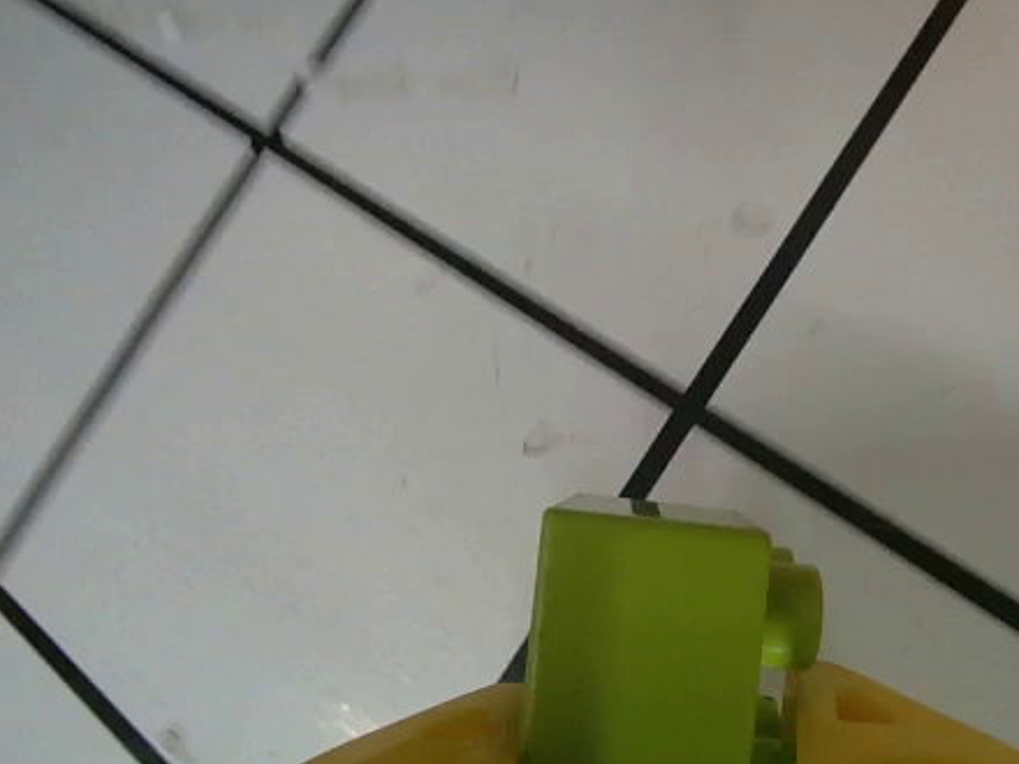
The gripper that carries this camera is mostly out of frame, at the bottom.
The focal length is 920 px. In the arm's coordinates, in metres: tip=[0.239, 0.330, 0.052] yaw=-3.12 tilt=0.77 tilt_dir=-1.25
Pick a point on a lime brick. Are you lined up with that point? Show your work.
Lime brick: pixel (633, 642)
Spot straight below the gripper: (727, 707)
Gap right in the picture ≈ 0.007 m, after correcting for the viewing angle (in raw pixels, the point is left of the landing spot)
Gap up in the picture ≈ 0.010 m
Picture right, in the arm's axes = (cos(yaw), sin(yaw)) = (cos(-3.12), sin(-3.12)) = (-1.000, -0.022)
Picture up, in the arm's axes = (-sin(yaw), cos(yaw)) = (0.022, -1.000)
Move = gap right × picture right + gap up × picture up = 0.007 × (-1.000, -0.022) + 0.010 × (0.022, -1.000) = (-0.007, -0.010) m
Goal = tip + move = (0.239, 0.330) + (-0.007, -0.010) = (0.232, 0.320) m
Distance to move = √((-0.007)² + (-0.010)²) = 0.012 m
Lined up (within 0.02 m)? 0.012 < 0.02, so yes
